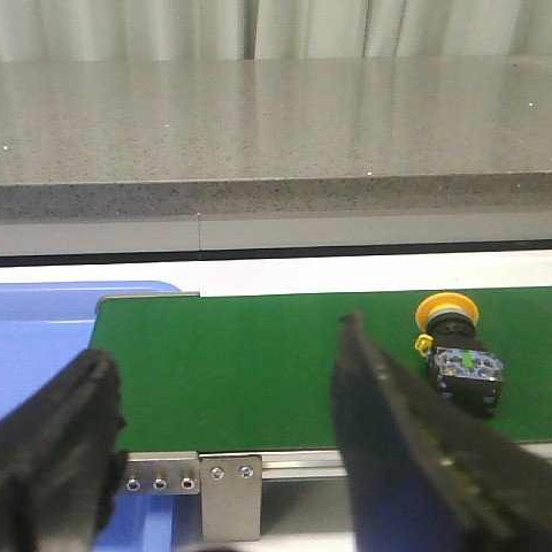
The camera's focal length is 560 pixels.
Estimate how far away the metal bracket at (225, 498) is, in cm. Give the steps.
Real span ≈ 3.3 cm
Endpoints: (201, 499), (259, 497)
Span in the image = sqrt((259 - 201)^2 + (499 - 497)^2) = 58 px
Depth = focal length * real span / span in the image = 560 * 3.3 / 58 = 31.9 cm
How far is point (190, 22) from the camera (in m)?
1.087
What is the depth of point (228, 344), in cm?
38.6
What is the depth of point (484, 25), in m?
1.119
